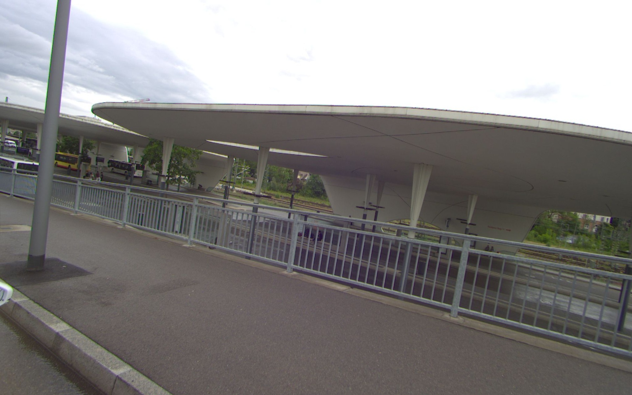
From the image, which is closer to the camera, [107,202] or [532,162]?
[107,202]

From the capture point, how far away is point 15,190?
38.0 ft

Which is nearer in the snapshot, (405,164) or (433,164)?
(433,164)

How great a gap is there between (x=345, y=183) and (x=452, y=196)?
15.7m

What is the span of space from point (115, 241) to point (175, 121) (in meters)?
12.3

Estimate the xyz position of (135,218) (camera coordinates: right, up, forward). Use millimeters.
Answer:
(-4274, -271, 7638)

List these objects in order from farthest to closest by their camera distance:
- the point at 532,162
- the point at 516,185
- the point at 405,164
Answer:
the point at 516,185 → the point at 405,164 → the point at 532,162

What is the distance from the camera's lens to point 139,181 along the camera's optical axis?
6432cm

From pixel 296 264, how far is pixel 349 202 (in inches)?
1159

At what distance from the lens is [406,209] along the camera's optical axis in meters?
45.5

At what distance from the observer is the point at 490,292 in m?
22.4

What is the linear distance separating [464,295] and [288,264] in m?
11.4

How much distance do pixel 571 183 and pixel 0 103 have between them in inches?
1729

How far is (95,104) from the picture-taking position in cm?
1993

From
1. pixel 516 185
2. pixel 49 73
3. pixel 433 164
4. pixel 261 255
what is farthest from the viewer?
pixel 261 255

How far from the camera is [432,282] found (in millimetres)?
22020

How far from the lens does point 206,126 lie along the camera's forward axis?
1626 cm

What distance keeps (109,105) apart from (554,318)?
27.7 m

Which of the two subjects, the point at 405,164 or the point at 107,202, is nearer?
the point at 107,202

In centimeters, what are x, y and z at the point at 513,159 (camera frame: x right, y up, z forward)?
(635, 147, 1054)

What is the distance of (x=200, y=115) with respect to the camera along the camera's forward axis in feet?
48.3

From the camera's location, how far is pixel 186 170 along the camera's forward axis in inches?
1551

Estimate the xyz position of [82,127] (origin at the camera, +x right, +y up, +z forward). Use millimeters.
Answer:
(-24190, 7760, 33417)
